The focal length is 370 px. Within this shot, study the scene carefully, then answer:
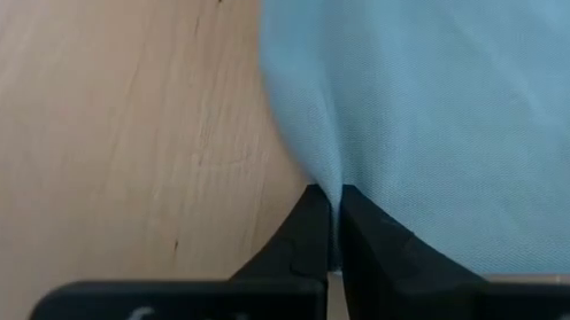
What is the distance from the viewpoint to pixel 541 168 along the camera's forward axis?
0.373ft

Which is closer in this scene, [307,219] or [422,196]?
[307,219]

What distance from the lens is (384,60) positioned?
11.3 cm

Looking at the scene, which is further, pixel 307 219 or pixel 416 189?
pixel 416 189

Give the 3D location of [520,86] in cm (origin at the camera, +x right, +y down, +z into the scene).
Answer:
(7.4, -2.3, 11.6)

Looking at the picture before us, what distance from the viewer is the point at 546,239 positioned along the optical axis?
0.111m

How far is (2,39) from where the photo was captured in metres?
0.105

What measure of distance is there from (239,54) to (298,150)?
0.110 ft

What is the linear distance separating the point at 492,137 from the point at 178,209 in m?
0.096

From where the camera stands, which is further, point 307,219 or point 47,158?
point 47,158

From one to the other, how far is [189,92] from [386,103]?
0.058 m

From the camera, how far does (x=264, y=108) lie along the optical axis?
0.109 metres

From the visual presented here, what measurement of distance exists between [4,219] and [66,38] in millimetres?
53

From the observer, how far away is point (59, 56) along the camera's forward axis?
105 millimetres

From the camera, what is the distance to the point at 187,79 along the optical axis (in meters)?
0.107

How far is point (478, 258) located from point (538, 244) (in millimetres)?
19

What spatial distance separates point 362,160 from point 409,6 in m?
0.052

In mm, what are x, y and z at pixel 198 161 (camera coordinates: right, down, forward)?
(-24, 0, 106)

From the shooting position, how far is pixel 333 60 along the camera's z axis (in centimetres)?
11.4

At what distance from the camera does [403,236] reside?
7.4 cm

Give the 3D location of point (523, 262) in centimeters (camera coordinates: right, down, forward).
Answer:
(7.0, 3.0, 11.0)
